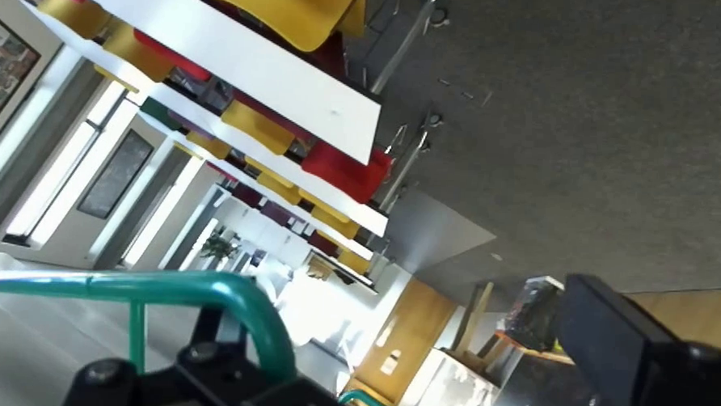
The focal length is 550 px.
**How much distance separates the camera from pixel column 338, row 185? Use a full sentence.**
The camera sees pixel column 338, row 185 at a depth of 3.341 m.

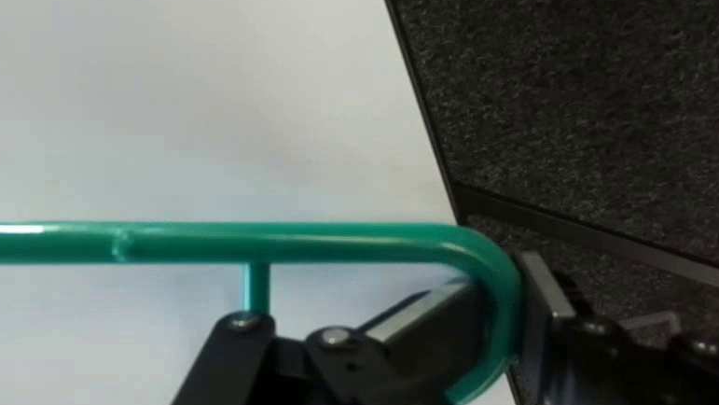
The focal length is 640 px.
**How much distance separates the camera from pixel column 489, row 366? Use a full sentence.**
The camera sees pixel column 489, row 366 at a depth of 0.149 m.

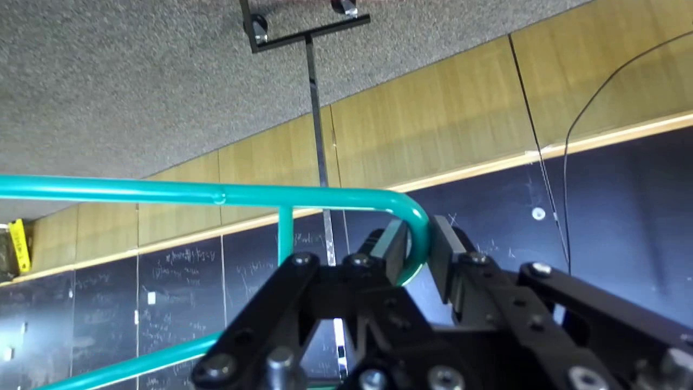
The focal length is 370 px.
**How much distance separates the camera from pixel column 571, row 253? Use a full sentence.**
The camera sees pixel column 571, row 253 at a depth of 1.636 m.

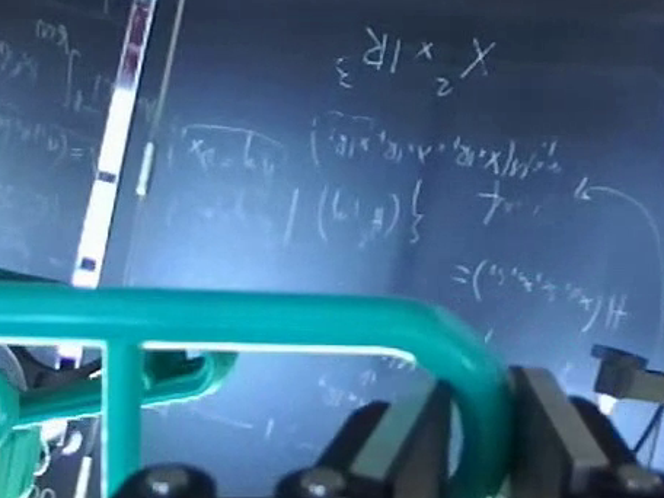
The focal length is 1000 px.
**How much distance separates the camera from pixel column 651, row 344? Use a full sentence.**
The camera sees pixel column 651, row 344 at a depth of 1.784 m.

